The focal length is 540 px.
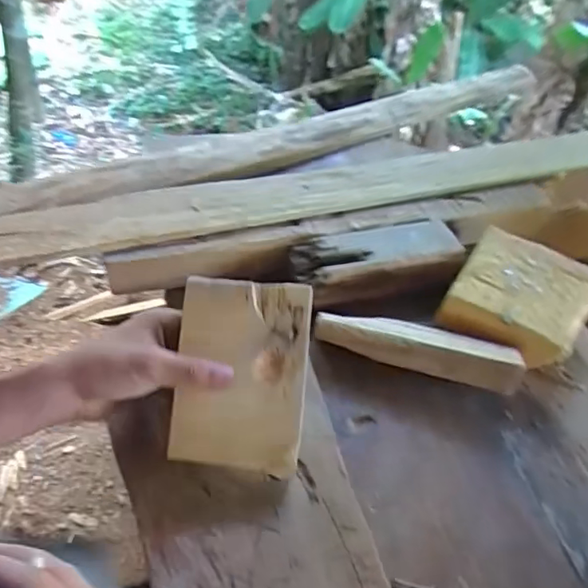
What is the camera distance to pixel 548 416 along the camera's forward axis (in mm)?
449

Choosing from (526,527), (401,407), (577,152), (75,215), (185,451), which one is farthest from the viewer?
(577,152)

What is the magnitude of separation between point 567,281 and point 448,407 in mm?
167

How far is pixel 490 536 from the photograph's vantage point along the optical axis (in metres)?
0.369

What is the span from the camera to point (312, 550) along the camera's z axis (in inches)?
12.59

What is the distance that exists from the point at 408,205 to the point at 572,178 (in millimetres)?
365

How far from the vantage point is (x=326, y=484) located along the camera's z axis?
0.351m

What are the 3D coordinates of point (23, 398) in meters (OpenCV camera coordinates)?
(-0.168, 0.065, 0.315)

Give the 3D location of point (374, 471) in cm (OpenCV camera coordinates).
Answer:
(5.9, 13.3, 39.9)

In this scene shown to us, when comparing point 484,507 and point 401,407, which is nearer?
point 484,507

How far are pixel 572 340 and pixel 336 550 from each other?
0.886 ft

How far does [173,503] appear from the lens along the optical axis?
1.078 ft

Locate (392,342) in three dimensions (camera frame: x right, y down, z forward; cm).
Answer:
(7.9, 4.1, 45.0)

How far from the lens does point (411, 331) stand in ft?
1.504

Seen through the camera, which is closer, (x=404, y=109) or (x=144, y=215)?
(x=144, y=215)

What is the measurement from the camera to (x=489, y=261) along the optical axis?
20.21 inches

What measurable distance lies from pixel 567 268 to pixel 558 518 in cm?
23.1

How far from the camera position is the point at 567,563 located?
14.21 inches

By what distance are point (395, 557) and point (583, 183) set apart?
65.1 centimetres

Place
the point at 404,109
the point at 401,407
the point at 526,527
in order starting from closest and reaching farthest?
1. the point at 526,527
2. the point at 401,407
3. the point at 404,109

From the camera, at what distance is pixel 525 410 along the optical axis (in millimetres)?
449

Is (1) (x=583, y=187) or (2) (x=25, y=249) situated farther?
(1) (x=583, y=187)

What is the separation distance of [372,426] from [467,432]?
0.236 ft
